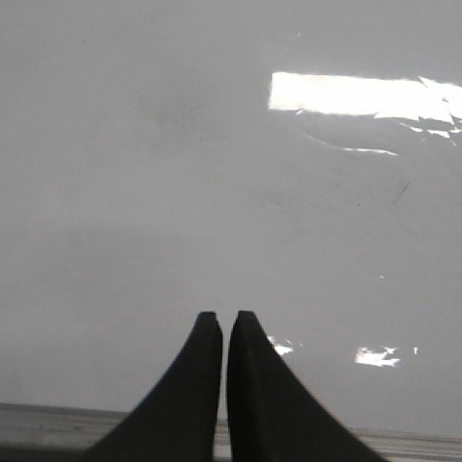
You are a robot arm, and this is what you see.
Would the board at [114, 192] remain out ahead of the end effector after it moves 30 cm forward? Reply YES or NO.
NO
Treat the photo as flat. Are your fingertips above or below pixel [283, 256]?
The fingertips appear below pixel [283, 256] in the photo.
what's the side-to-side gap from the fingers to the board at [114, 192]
Something like 6 cm to the left.
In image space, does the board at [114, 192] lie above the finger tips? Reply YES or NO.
YES.
